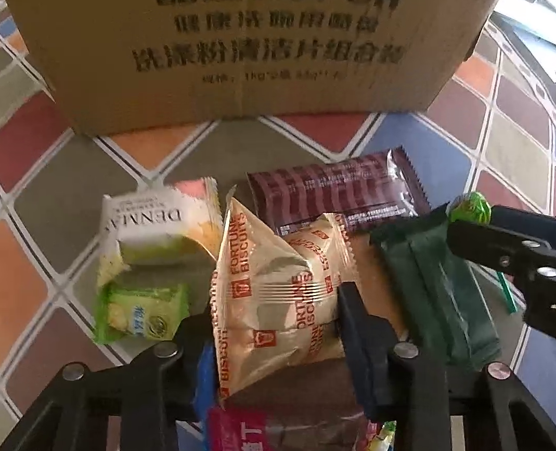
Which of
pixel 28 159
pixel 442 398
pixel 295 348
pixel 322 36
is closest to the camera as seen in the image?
pixel 442 398

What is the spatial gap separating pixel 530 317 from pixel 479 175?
0.450 feet

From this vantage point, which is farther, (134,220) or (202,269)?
(202,269)

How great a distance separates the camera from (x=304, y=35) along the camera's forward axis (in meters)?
0.124

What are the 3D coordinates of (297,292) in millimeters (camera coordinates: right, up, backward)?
(6, -22, -104)

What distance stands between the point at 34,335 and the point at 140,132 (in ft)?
0.422

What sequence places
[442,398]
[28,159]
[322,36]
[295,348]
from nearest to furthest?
[442,398], [295,348], [322,36], [28,159]

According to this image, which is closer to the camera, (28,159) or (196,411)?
(196,411)

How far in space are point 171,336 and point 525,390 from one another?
122 mm

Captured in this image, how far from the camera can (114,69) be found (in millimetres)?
121

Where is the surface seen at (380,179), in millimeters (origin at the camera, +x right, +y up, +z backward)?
(54, 24, -162)

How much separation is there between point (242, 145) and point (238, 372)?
0.119m

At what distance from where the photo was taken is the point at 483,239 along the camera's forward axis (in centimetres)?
11.9

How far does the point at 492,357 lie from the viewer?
0.425ft

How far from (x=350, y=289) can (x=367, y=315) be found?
15 mm

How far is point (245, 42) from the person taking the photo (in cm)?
12.3

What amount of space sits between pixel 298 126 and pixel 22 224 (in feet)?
0.573

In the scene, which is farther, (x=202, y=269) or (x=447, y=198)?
(x=447, y=198)

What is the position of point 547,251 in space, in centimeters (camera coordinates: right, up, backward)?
(9.7, -1.1, -8.5)

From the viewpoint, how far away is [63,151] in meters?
0.162

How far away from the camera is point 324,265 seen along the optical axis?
0.373ft

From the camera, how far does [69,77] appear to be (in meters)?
0.116

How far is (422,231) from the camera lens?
148mm
